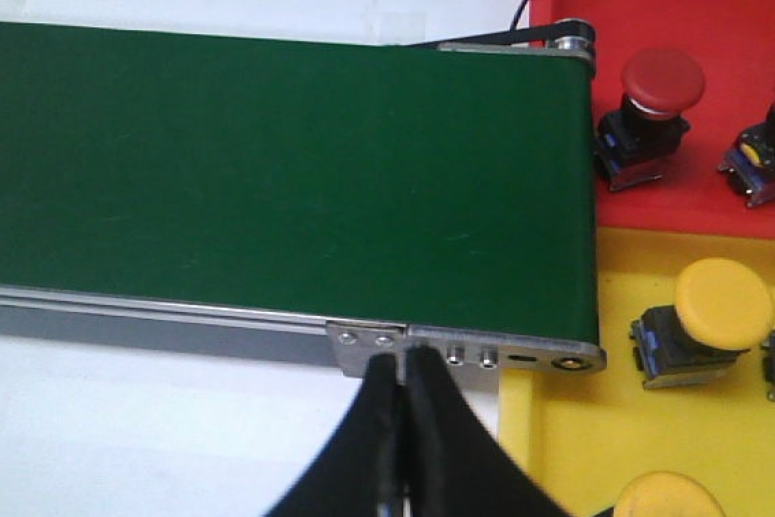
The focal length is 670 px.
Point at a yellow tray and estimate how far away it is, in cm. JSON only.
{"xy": [587, 434], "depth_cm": 31.8}
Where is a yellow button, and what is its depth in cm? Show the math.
Location: (723, 304)
Opposite edges: (675, 304), (774, 304)
Apparent span = 774 - 675 = 99 px
Actual span ≈ 3.7 cm
Depth = focal length * actual span / apparent span = 670 * 3.7 / 99 = 25.0 cm
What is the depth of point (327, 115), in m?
0.33
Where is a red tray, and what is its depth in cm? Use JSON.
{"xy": [748, 17], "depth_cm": 44.6}
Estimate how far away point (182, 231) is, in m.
0.30
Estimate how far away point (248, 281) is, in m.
0.29
